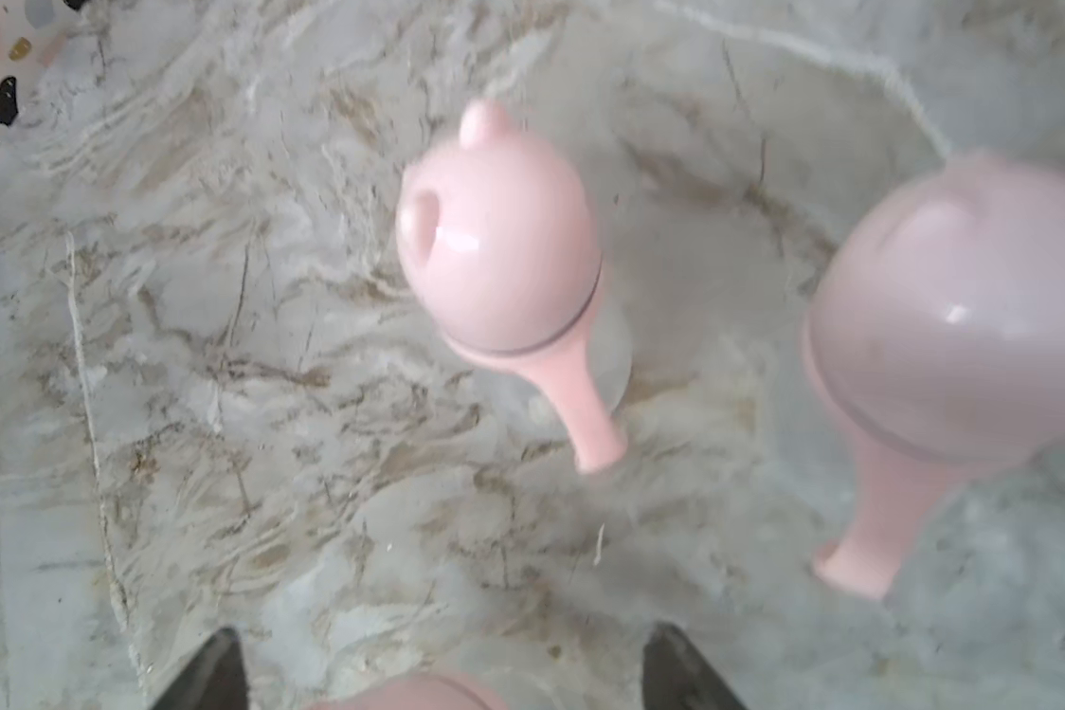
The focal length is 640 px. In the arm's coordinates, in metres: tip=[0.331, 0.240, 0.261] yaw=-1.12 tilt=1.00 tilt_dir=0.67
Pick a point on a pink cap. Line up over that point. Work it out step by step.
Pink cap: pixel (495, 217)
Where the gripper would land: (614, 669)
Offset right in the image ~ -0.004 m
Offset up in the image ~ 0.107 m
Image right, in the arm's axes = (cos(yaw), sin(yaw)) = (cos(-1.12), sin(-1.12)) = (0.436, -0.900)
Image up, in the arm's axes = (-sin(yaw), cos(yaw)) = (0.900, 0.436)
Move = offset right * image right + offset up * image up = -0.004 * (0.436, -0.900) + 0.107 * (0.900, 0.436) = (0.095, 0.050) m
New position = tip + move = (0.331, 0.240) + (0.095, 0.050) = (0.426, 0.290) m
Length of the move = sqrt(0.095**2 + 0.050**2) = 0.107 m
Already lined up (within 0.02 m)? 0.107 >= 0.02, so no
